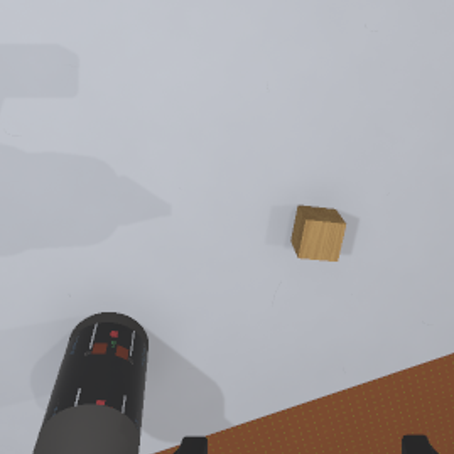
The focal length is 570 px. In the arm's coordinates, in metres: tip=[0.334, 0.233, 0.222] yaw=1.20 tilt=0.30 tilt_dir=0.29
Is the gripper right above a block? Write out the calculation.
Block: at (318, 233)
Spot straight below the gripper: (220, 136)
Offset right in the picture ≈ 0.065 m
Offset up in the picture ≈ -0.069 m
Picture right, in the arm's axes = (cos(yaw), sin(yaw)) = (cos(1.20), sin(1.20)) = (0.362, 0.932)
Picture up, in the arm's axes = (-sin(yaw), cos(yaw)) = (-0.932, 0.362)
Move = offset right · picture right + offset up · picture up = 0.065 · (0.362, 0.932) + (-0.069) · (-0.932, 0.362) = (0.088, 0.036) m
Goal = tip + move = (0.334, 0.233) + (0.088, 0.036) = (0.422, 0.269) m
Distance to move = √(0.088² + 0.036²) = 0.095 m
Lined up (within 0.02 m)? 0.095 ≥ 0.02, so no
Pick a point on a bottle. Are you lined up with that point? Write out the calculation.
Bottle: at (91, 421)
Spot straight below the gripper: (220, 136)
Offset right in the picture ≈ -0.091 m
Offset up in the picture ≈ -0.134 m
Picture right, in the arm's axes = (cos(yaw), sin(yaw)) = (cos(1.20), sin(1.20)) = (0.362, 0.932)
Picture up, in the arm's axes = (-sin(yaw), cos(yaw)) = (-0.932, 0.362)
Move = offset right · picture right + offset up · picture up = -0.091 · (0.362, 0.932) + (-0.134) · (-0.932, 0.362) = (0.092, -0.133) m
Goal = tip + move = (0.334, 0.233) + (0.092, -0.133) = (0.426, 0.100) m
Distance to move = √(0.092² + (-0.133)²) = 0.162 m
Lined up (within 0.02 m)? 0.162 ≥ 0.02, so no
